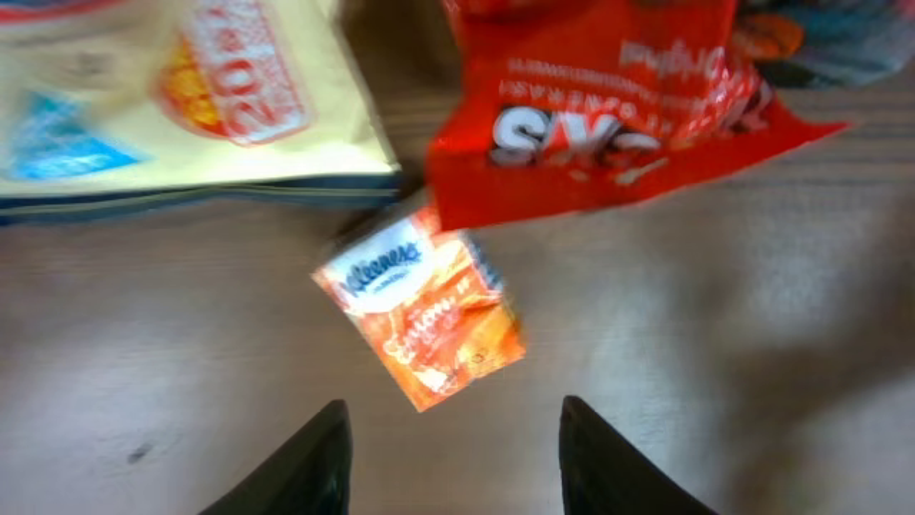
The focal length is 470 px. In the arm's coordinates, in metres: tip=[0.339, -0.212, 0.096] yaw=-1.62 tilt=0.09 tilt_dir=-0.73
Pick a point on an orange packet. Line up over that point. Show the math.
Orange packet: at (411, 281)
Where the gripper would land: (444, 272)
Error right in the image ≈ -0.012 m
Error up in the image ≈ -0.003 m
Image right, in the arm's axes = (cos(yaw), sin(yaw)) = (cos(-1.62), sin(-1.62)) = (-0.049, -0.999)
Image up, in the arm's axes = (-sin(yaw), cos(yaw)) = (0.999, -0.049)
Move = error right * image right + error up * image up = -0.012 * (-0.049, -0.999) + (-0.003) * (0.999, -0.049) = (-0.002, 0.012) m
Goal = tip + move = (0.339, -0.212) + (-0.002, 0.012) = (0.337, -0.200) m
Length of the move = sqrt((-0.002)^2 + 0.012^2) = 0.012 m
Lined up to begin with (within 0.02 m)? 0.012 < 0.02, so yes
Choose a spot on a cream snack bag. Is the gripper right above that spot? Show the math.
Cream snack bag: at (249, 116)
Where the gripper would land: (444, 272)
Error right in the image ≈ -0.055 m
Error up in the image ≈ 0.054 m
Image right, in the arm's axes = (cos(yaw), sin(yaw)) = (cos(-1.62), sin(-1.62)) = (-0.049, -0.999)
Image up, in the arm's axes = (-sin(yaw), cos(yaw)) = (0.999, -0.049)
Move = error right * image right + error up * image up = -0.055 * (-0.049, -0.999) + 0.054 * (0.999, -0.049) = (0.057, 0.052) m
Goal = tip + move = (0.339, -0.212) + (0.057, 0.052) = (0.396, -0.160) m
Length of the move = sqrt(0.057^2 + 0.052^2) = 0.077 m
Lined up (within 0.02 m)? 0.077 >= 0.02, so no
